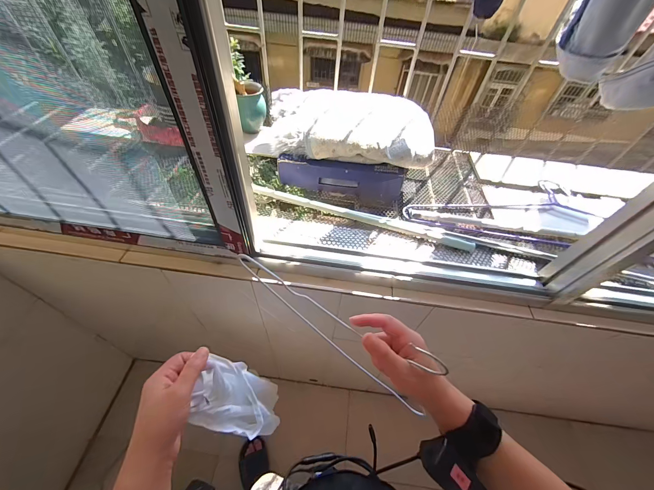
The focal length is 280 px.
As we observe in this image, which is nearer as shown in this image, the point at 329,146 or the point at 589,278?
the point at 589,278

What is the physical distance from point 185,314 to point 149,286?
18.7 cm

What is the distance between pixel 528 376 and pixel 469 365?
31.6cm

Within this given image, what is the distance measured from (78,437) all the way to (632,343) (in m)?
2.276

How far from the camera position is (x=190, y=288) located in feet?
3.820

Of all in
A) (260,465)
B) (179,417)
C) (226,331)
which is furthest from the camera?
(226,331)

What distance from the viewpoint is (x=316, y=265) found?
0.607 m

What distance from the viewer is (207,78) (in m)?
0.313

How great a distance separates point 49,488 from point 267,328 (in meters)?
0.826

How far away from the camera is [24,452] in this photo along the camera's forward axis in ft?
2.698

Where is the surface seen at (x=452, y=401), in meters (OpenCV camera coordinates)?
(0.137, 0.172, 0.303)

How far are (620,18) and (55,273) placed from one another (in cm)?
149.2

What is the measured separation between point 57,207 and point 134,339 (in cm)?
78.0

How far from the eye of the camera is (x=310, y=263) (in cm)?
60.8

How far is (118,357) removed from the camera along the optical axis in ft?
3.567

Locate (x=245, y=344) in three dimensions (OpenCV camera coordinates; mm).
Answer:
(-361, 441, 1222)

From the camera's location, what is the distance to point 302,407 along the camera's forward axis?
116.7 cm

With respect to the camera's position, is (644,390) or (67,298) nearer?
(67,298)

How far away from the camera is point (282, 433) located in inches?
43.45

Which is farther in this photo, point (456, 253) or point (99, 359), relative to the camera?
point (99, 359)

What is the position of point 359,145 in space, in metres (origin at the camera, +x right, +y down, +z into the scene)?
(0.085, -0.262, 0.724)

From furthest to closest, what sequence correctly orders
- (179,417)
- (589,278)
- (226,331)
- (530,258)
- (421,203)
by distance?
(226,331) > (421,203) > (530,258) > (589,278) > (179,417)

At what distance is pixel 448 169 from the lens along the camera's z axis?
3.070ft
